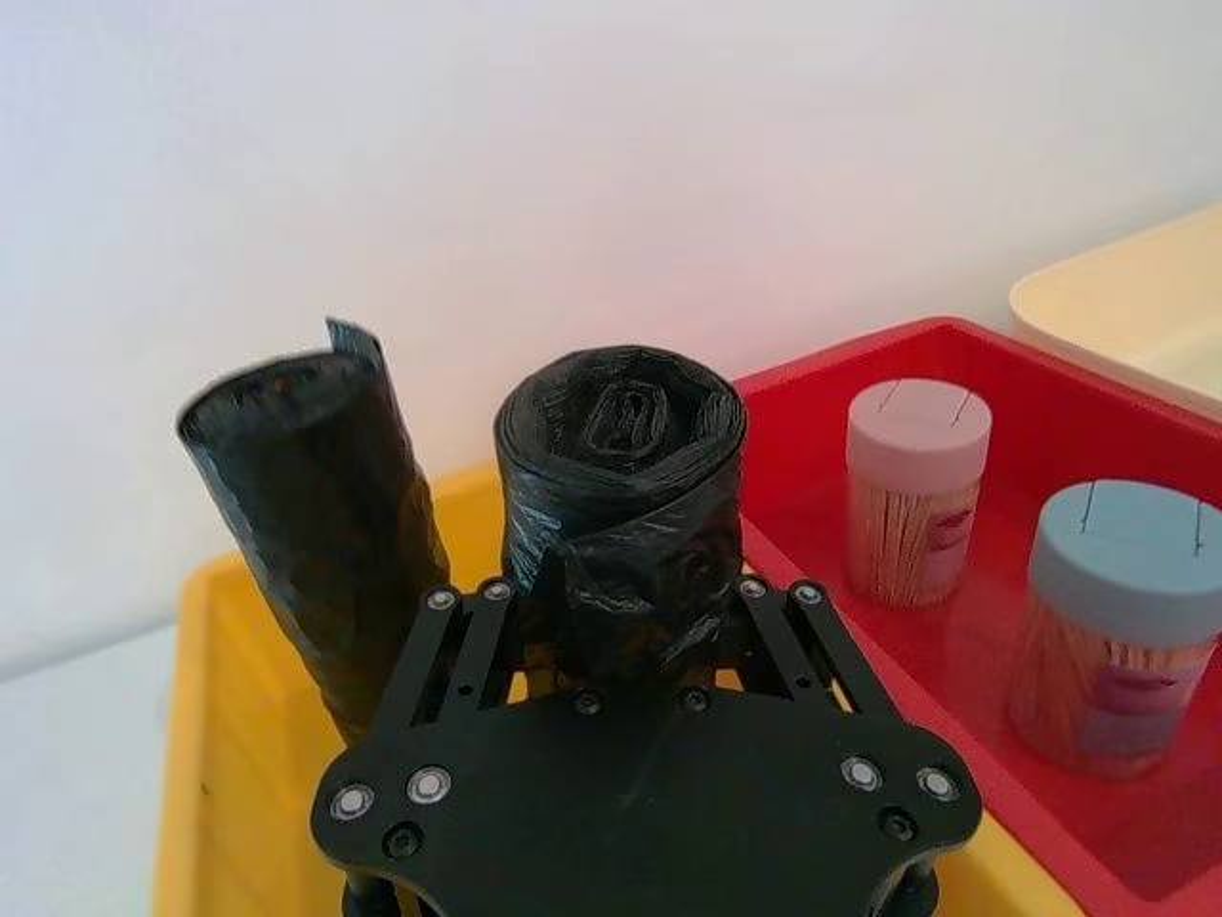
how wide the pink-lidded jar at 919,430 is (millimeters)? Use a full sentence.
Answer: The width of the pink-lidded jar at 919,430 is 45 mm.
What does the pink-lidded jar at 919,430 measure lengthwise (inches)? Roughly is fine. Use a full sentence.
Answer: The estimate for the length of the pink-lidded jar at 919,430 is 4 in.
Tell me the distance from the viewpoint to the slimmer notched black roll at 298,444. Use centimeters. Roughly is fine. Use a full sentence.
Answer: In camera coordinates, the slimmer notched black roll at 298,444 has a depth of 16 cm.
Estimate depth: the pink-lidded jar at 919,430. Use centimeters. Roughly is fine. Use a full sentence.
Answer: The pink-lidded jar at 919,430 is at a depth of 27 cm.
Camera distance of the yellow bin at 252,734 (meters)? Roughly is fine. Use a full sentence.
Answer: The distance between the lens and the yellow bin at 252,734 is 0.26 m.
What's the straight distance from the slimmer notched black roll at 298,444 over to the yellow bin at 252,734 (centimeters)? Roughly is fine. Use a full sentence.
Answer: The yellow bin at 252,734 lies at a distance from the slimmer notched black roll at 298,444 of about 15 cm.
